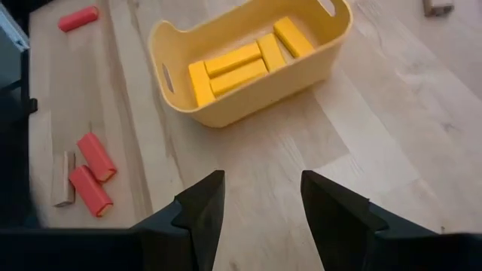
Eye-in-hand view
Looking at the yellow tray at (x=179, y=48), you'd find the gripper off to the right in this shot.
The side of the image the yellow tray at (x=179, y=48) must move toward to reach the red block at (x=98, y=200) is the left.
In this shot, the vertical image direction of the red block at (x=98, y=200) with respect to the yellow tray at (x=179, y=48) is down.
